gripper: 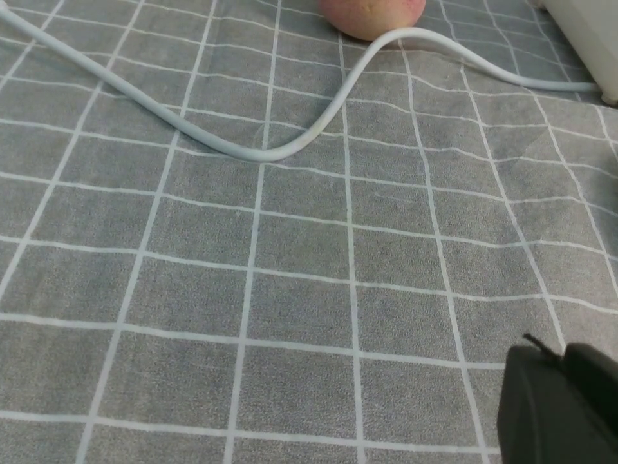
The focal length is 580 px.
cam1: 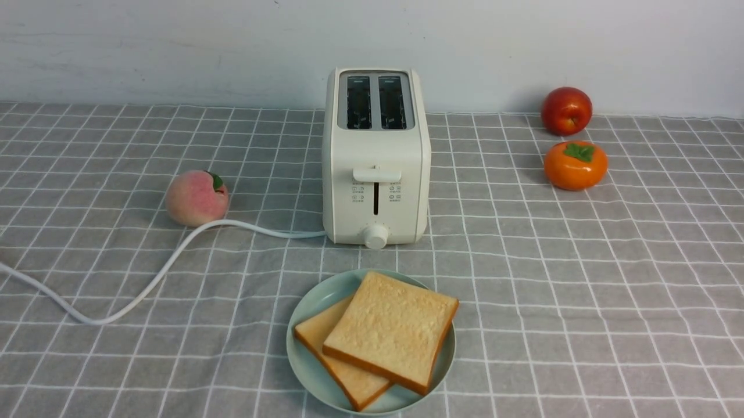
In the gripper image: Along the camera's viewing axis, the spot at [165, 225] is 25.2 cm out.
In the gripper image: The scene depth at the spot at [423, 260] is 27.7 cm.
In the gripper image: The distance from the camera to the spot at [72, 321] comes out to 21.1 cm.
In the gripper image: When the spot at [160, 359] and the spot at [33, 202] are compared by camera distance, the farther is the spot at [33, 202].
